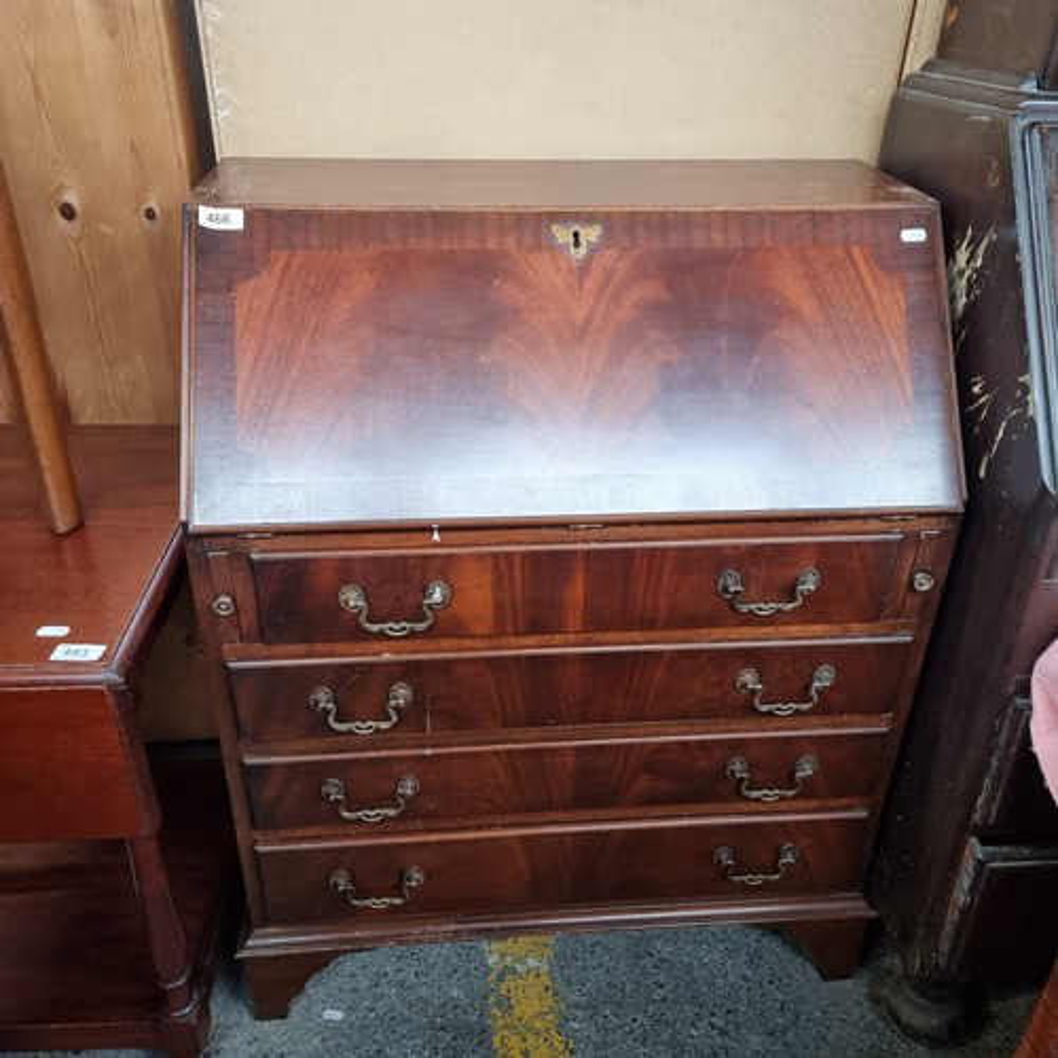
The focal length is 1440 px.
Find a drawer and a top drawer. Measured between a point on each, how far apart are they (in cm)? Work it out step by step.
Drawer: at (566, 690), depth ~ 148.6 cm
Top drawer: at (580, 591), depth ~ 142.4 cm
Offset across the image ~ 10.6 cm
Depth offset = 148.6 - 142.4 = 6.2 cm
Distance = sqrt(offset across the image**2 + depth offset**2) = sqrt(10.6**2 + 6.2**2) = 12.3 cm
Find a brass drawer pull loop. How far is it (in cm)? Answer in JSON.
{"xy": [394, 627], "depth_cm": 141.3}
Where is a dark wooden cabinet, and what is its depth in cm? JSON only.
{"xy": [559, 540], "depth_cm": 139.5}
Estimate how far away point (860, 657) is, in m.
1.49
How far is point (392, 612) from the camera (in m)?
1.41
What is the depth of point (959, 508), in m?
1.42
